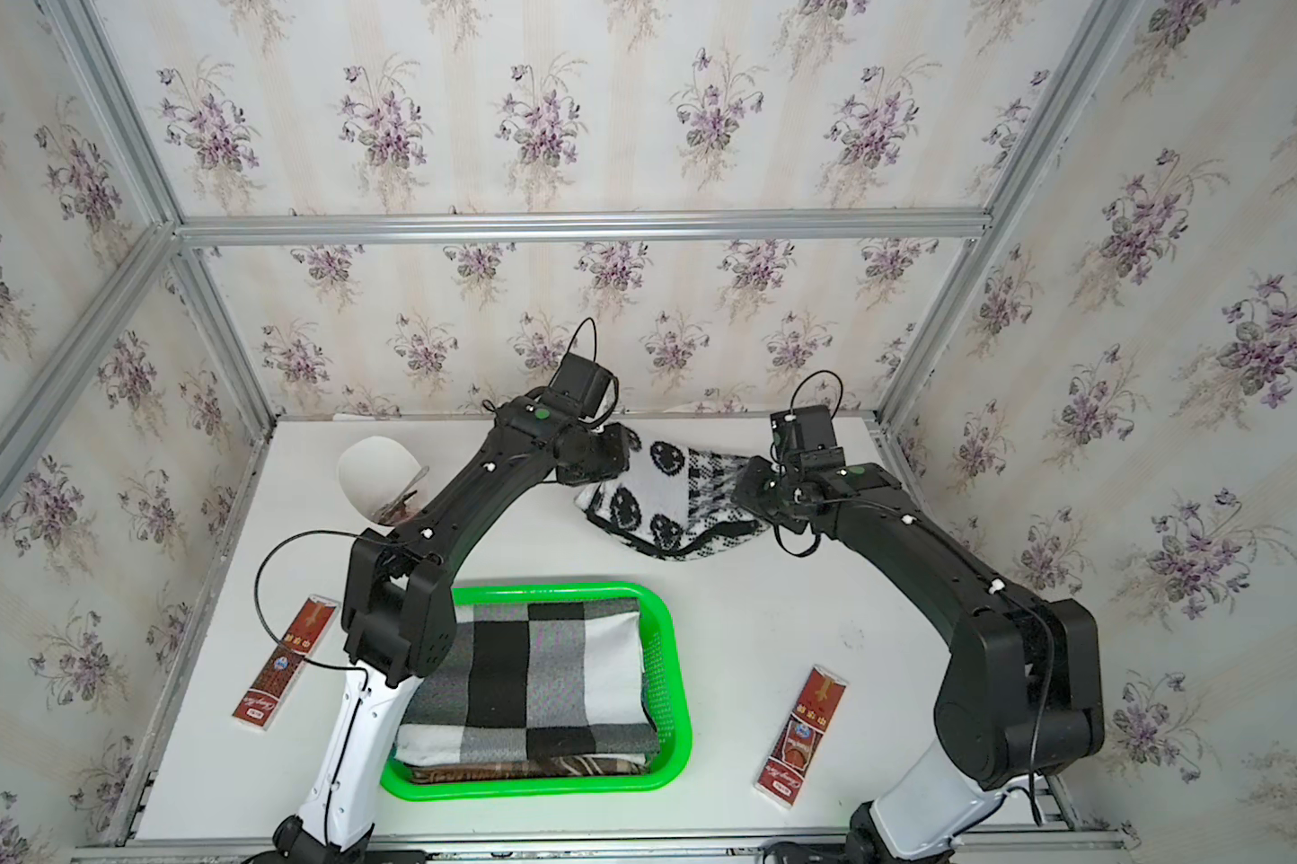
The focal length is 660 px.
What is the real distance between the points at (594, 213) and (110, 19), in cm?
63.8
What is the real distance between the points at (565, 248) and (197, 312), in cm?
59.5
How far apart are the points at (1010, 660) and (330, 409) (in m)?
1.116
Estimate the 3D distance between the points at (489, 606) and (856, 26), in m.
0.867
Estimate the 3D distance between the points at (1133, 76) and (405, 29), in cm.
86.1
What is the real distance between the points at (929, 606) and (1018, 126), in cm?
74.7
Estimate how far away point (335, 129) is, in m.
0.880
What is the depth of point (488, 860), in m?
0.779
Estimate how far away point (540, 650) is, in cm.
87.7
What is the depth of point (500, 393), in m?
1.241
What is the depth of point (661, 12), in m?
0.800
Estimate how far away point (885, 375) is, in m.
1.221
